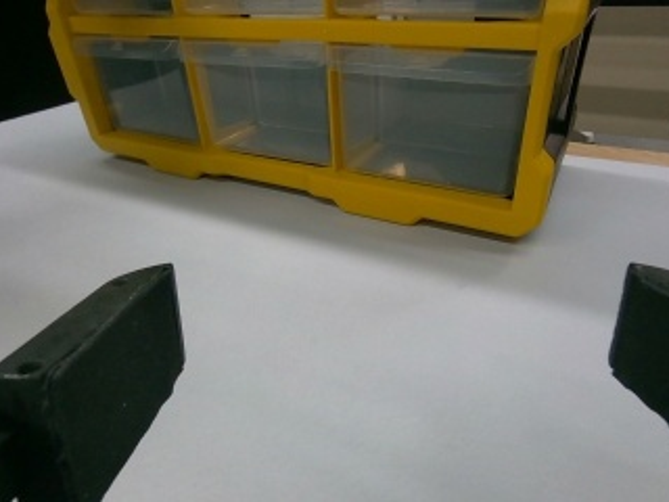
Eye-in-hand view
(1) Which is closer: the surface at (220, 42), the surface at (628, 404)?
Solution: the surface at (628, 404)
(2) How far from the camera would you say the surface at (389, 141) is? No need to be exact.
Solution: 29 centimetres
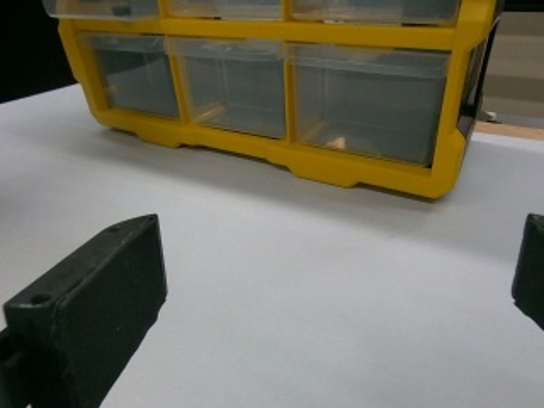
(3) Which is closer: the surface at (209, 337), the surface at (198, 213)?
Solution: the surface at (209, 337)
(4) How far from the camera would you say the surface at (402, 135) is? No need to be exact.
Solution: 26 centimetres
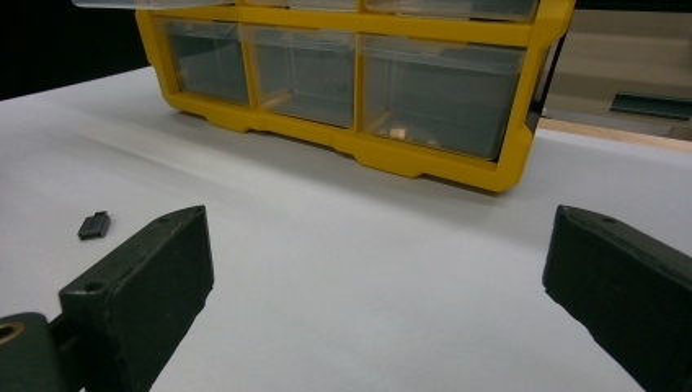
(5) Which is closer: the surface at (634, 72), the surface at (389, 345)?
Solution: the surface at (389, 345)
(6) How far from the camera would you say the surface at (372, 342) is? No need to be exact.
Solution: 17 centimetres
